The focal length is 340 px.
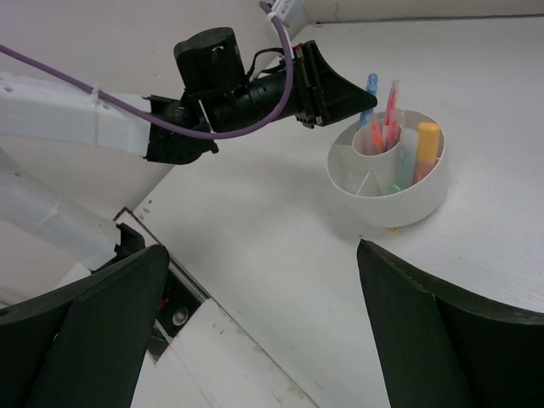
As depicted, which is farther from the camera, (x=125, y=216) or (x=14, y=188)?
(x=125, y=216)

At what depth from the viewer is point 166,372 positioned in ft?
1.64

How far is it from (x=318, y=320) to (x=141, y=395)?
294 mm

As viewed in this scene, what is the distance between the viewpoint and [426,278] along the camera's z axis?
97 mm

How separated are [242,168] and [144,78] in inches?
12.16

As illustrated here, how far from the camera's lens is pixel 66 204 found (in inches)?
17.20

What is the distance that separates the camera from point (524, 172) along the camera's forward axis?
420mm

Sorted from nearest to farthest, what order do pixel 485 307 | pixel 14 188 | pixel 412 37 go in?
pixel 485 307 → pixel 14 188 → pixel 412 37

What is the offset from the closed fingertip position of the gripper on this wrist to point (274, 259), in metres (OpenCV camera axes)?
(0.006, 0.064, 0.377)

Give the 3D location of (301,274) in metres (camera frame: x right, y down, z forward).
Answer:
(0.040, 0.099, 0.488)

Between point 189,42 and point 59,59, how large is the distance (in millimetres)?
434

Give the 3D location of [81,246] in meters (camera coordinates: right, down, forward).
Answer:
(-0.261, 0.054, 0.452)

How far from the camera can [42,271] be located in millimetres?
742

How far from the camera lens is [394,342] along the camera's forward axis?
10.4 cm

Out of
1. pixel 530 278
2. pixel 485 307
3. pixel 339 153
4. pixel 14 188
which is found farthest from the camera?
pixel 339 153

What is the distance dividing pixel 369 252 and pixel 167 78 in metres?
0.77

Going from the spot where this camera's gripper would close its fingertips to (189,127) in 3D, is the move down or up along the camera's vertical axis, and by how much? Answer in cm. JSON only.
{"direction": "up", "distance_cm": 11.2}

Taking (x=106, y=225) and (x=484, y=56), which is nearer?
(x=106, y=225)

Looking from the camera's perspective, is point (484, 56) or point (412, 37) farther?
point (412, 37)

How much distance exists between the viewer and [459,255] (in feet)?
1.31

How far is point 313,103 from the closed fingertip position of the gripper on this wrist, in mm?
293

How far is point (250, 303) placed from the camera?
50.0 cm

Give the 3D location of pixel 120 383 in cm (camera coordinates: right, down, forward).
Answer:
(-4.7, 5.5, 10.3)

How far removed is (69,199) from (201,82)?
25.0 centimetres

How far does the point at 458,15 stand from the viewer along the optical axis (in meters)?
0.67

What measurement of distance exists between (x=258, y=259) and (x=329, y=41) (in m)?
0.59

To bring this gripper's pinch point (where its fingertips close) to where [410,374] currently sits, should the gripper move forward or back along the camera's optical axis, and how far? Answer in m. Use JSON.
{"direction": "back", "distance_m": 0.057}
